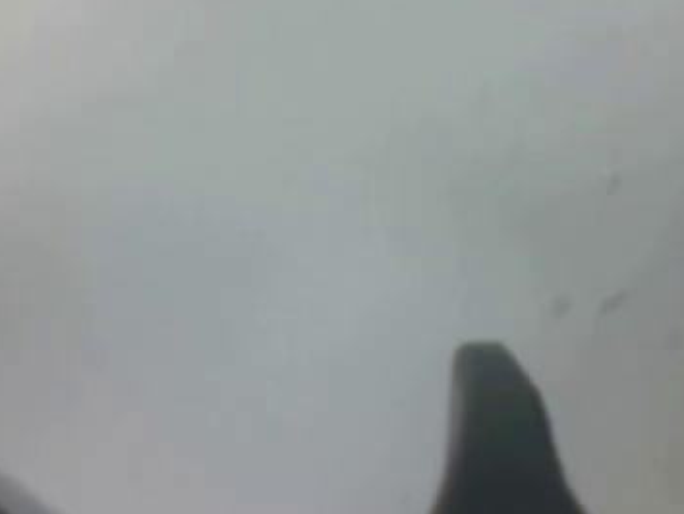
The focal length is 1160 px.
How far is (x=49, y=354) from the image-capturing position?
0.316 m

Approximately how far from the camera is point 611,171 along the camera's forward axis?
0.257 metres

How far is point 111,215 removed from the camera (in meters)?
0.305

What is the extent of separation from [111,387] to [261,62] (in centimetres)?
9.6

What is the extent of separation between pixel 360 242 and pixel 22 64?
108mm

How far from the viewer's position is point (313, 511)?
11.46 inches

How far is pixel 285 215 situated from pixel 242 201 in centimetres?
1.2

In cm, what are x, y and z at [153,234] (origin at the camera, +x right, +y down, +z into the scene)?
(-4.9, -0.6, 30.1)

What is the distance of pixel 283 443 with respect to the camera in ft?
0.961

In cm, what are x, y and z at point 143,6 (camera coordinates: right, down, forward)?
(-5.1, -6.5, 29.5)

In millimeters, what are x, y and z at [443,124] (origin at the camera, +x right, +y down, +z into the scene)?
(24, -31, 270)

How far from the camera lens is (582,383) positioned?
0.264 metres

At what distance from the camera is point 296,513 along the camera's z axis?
0.293 meters

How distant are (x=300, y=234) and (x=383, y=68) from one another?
46 millimetres

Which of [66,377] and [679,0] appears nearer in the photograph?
[679,0]

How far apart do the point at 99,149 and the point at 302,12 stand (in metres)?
0.067

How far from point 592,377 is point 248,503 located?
94mm

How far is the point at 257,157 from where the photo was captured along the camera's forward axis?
0.288m

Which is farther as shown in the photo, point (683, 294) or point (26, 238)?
point (26, 238)

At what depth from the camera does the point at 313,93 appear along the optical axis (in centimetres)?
28.1
